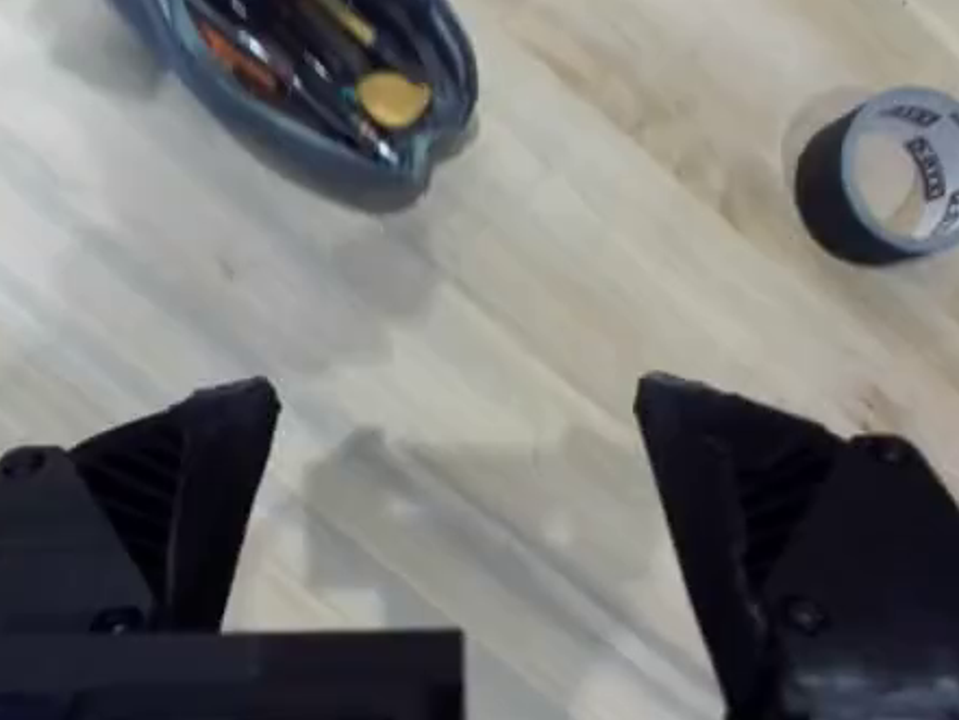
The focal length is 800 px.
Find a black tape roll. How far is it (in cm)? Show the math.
Pixel: (916, 116)
Edges: (859, 108), (932, 254)
Apparent size = sqrt((932 - 859)^2 + (254 - 108)^2) = 163 px
Physical size: about 9.0 cm
Depth = focal length * physical size / apparent size = 800 * 9.0 / 163 = 44.2 cm
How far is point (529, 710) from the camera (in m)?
0.446
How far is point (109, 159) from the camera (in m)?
0.444
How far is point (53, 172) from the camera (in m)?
0.440
